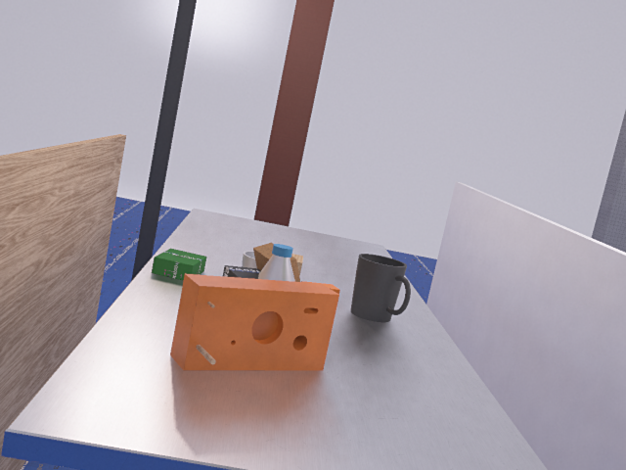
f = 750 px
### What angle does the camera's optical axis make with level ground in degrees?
9°

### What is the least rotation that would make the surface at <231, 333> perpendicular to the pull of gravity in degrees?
90°

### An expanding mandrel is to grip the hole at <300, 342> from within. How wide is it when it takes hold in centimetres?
2.3 cm

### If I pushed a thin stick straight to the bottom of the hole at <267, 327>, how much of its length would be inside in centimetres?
1.6 cm

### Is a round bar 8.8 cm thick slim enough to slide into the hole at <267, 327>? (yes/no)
no

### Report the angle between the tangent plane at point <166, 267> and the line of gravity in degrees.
0°

